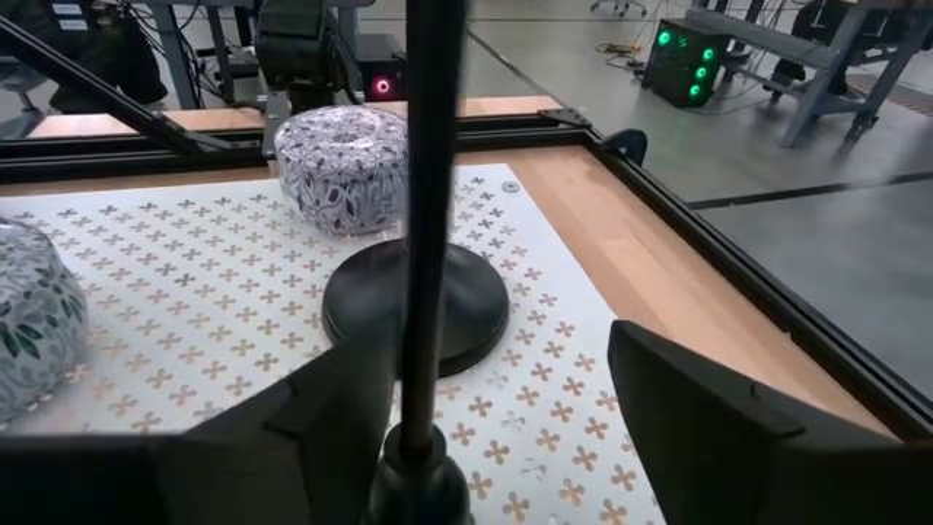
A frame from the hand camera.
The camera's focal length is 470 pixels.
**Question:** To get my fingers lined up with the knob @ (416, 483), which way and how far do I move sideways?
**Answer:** left by 0.020 m

